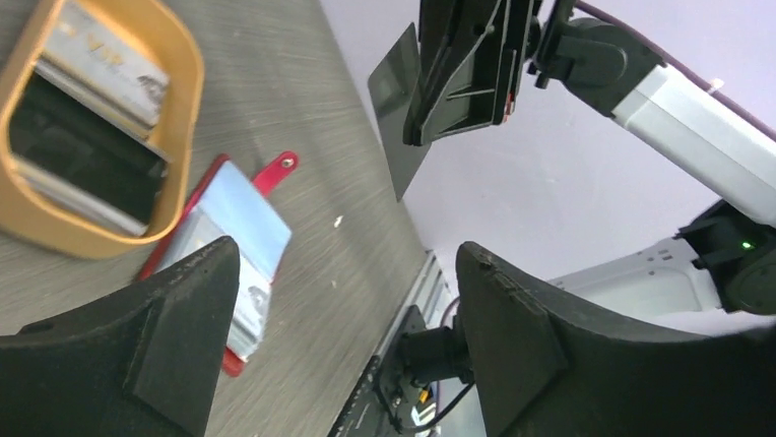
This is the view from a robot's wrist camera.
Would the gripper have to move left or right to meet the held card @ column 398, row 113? Right.
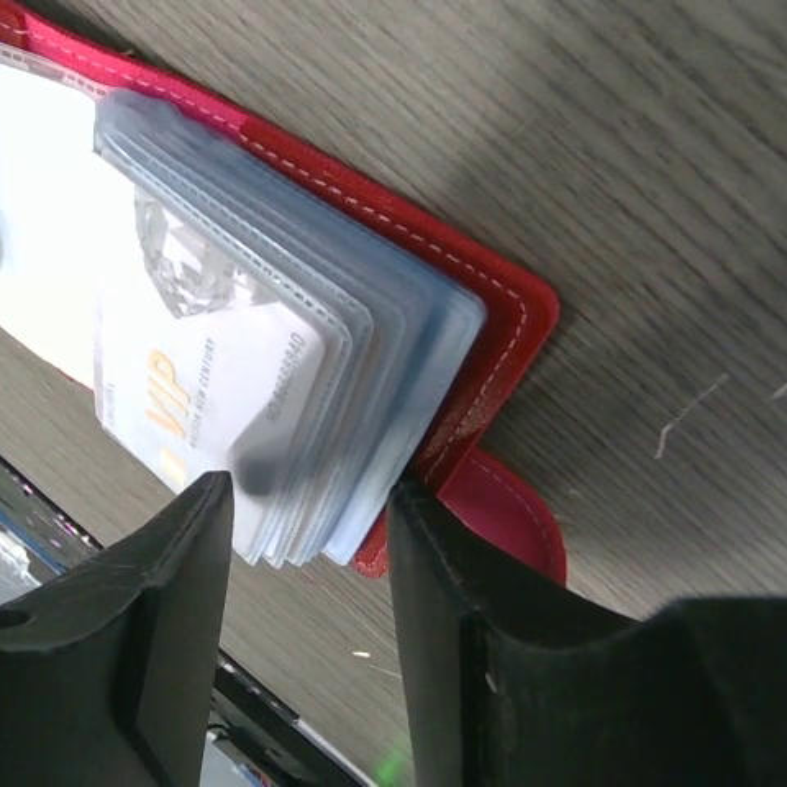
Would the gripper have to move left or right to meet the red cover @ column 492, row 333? Right.
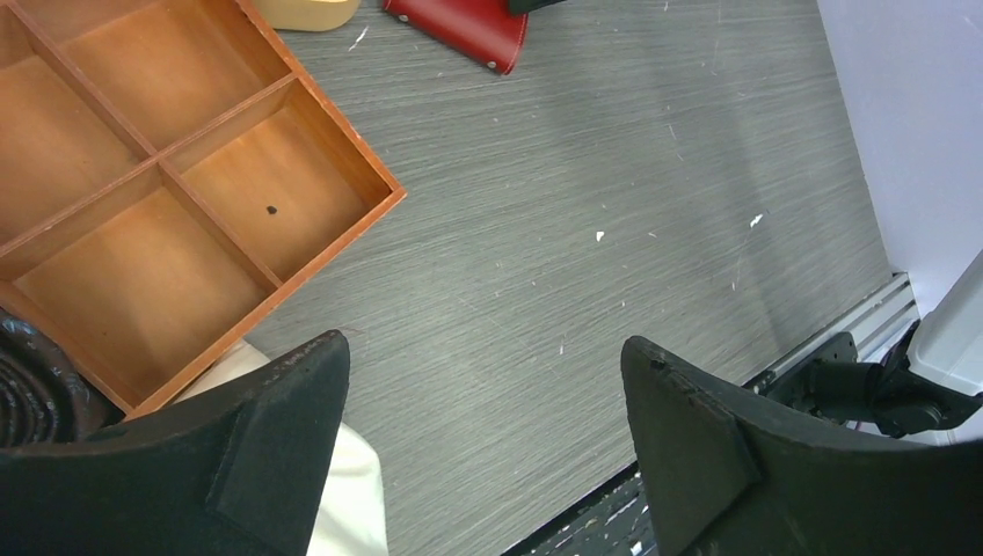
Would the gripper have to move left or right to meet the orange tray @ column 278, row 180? Left.
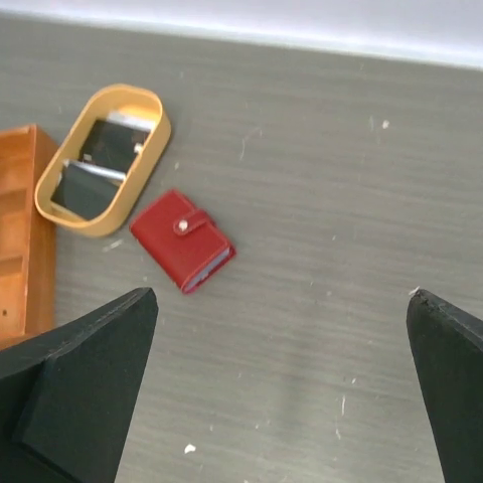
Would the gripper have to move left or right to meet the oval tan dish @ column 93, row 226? Left.
